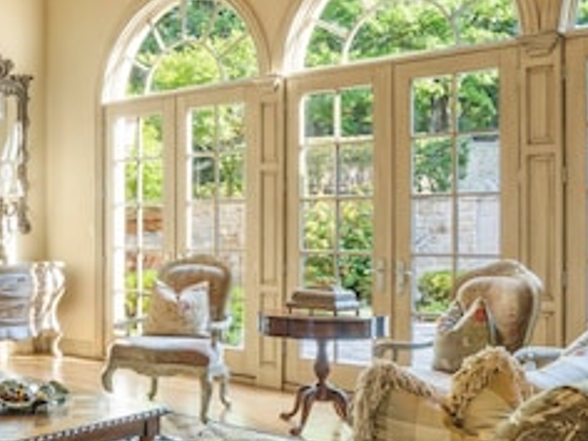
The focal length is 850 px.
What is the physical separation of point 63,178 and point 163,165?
3.79ft

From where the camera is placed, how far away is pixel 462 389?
172 centimetres

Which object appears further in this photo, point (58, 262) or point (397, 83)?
point (58, 262)

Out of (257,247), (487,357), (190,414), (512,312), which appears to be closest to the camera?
(487,357)

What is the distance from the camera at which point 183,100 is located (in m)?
6.64

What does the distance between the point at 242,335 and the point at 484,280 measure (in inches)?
92.7

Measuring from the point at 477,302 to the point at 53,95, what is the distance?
463 centimetres

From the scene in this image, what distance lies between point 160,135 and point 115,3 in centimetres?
122

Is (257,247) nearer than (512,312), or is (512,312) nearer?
(512,312)

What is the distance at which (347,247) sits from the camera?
19.0ft

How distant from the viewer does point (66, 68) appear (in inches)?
289

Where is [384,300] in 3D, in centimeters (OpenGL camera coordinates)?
(55, -51, -559)

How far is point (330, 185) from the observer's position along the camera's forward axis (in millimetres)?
5892

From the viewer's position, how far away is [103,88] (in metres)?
7.05

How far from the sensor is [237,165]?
6.36 meters

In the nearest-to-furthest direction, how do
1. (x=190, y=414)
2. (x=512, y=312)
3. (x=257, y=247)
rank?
(x=512, y=312) < (x=190, y=414) < (x=257, y=247)

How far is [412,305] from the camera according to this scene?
216 inches

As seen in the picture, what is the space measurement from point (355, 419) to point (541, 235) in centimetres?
349

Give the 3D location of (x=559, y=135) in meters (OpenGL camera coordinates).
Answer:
(1.41, 0.46, -5.02)

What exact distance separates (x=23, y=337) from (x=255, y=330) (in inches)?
78.2

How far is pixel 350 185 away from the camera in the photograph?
229 inches

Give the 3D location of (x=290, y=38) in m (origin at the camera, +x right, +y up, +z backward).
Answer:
(-0.05, 1.25, -6.01)
